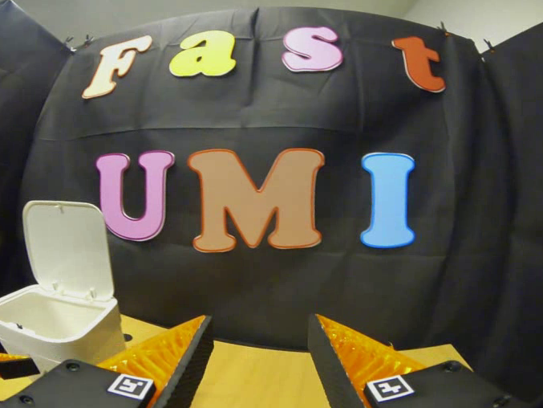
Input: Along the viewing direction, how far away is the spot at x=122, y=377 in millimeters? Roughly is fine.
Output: 60mm
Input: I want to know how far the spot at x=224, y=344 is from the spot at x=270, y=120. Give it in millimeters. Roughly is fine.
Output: 748mm
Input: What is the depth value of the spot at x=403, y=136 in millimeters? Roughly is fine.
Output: 646mm
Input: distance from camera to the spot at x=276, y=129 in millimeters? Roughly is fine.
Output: 689mm
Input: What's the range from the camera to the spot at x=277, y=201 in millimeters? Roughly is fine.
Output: 683mm
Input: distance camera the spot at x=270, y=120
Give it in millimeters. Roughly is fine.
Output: 694mm
